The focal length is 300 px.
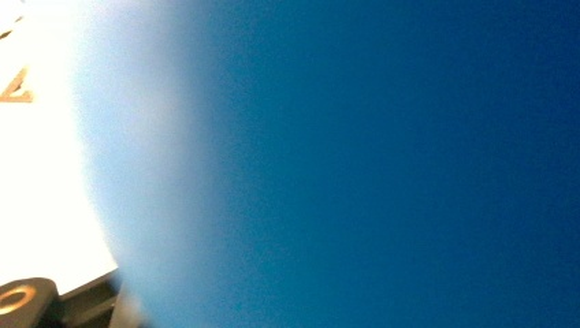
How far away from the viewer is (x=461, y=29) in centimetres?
3.2
